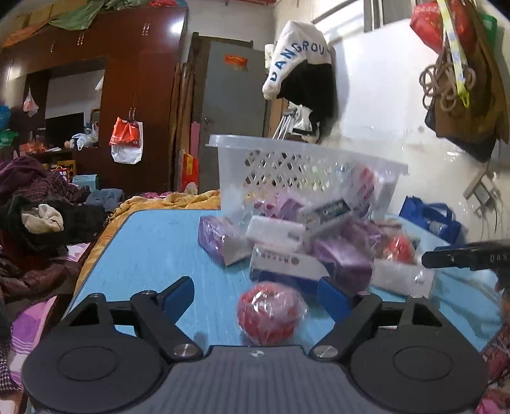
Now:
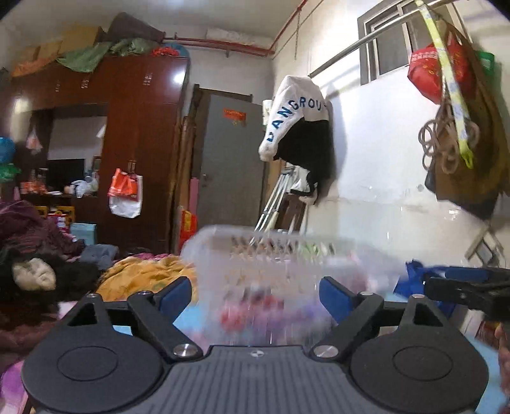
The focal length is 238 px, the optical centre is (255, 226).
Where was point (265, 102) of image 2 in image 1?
[267, 46]
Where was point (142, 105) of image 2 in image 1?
[140, 55]
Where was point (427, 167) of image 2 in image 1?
[427, 106]
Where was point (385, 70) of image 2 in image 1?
[389, 20]
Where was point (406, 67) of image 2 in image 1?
[410, 19]
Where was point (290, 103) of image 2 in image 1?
[293, 45]
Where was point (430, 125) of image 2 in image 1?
[431, 69]
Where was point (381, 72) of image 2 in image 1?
[385, 22]
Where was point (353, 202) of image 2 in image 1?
[355, 140]
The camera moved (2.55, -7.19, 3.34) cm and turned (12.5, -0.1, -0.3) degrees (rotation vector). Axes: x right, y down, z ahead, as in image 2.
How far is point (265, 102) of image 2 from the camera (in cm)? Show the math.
Match in image 1: (267, 46)
Lens distortion: too large to triangulate
Estimated depth ~ 169.1 cm
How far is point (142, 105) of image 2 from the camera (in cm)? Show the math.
Match in image 1: (140, 55)
Lens distortion: too large to triangulate
Estimated depth ~ 198.5 cm
